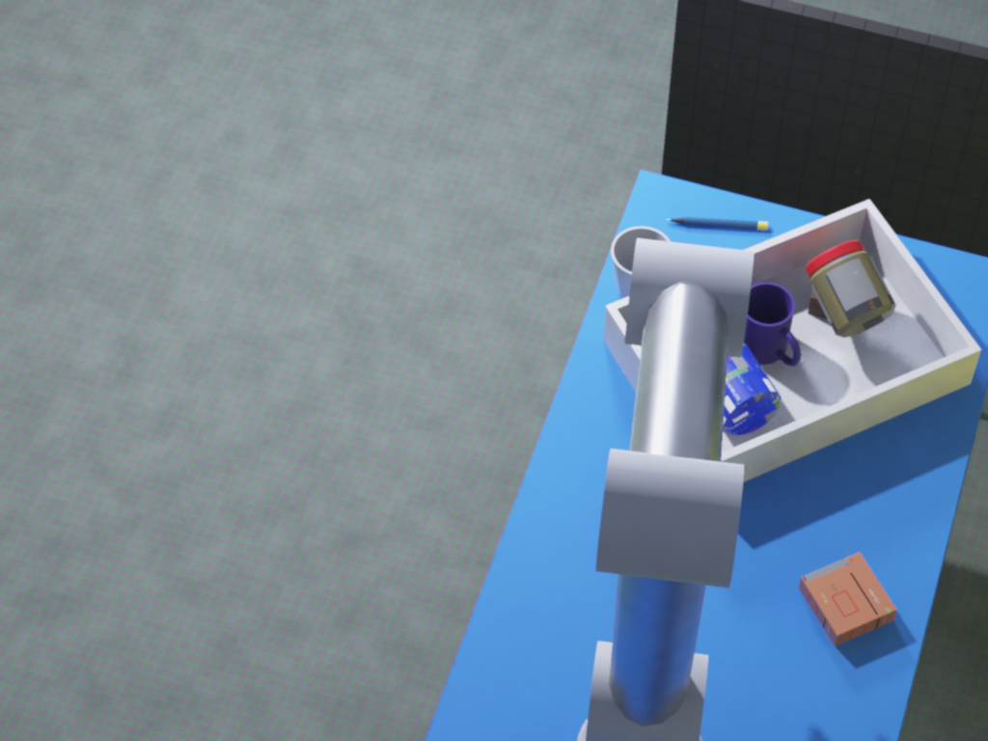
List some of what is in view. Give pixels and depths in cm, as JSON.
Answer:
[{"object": "mug", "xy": [771, 324], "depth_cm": 276.9}, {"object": "box", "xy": [847, 598], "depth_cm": 262.4}]

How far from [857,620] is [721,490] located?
72.5 cm

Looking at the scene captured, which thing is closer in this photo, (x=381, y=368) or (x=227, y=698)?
(x=227, y=698)

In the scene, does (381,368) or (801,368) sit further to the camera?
(381,368)

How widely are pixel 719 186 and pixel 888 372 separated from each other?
1.829ft

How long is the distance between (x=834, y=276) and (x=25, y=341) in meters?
1.444

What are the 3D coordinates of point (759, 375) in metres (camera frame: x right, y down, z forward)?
(0.321, 0.006, 2.738)

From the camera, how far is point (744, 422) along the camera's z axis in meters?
2.744

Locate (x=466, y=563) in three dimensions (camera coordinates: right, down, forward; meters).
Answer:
(-0.041, 0.290, 3.397)

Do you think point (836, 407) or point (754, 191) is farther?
point (754, 191)

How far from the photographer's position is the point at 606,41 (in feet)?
13.075

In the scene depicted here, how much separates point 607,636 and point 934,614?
890 millimetres

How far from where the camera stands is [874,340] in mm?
2858

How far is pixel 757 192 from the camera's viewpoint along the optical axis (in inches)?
128.80

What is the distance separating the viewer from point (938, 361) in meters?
2.753

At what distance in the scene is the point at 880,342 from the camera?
9.371 feet

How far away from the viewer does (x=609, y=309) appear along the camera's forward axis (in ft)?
9.175

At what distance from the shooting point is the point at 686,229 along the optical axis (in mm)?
2961
